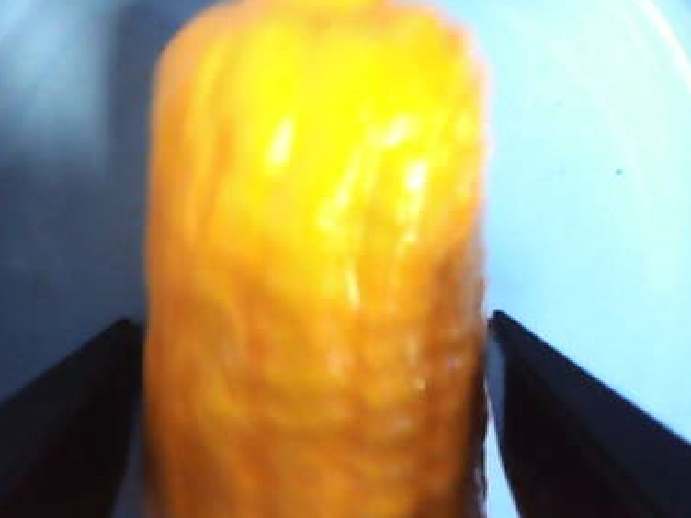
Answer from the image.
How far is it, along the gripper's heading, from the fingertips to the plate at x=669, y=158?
0.058 metres
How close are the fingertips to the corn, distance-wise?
0.023 metres
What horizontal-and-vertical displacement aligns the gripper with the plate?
Right 0.073 metres and up 0.006 metres
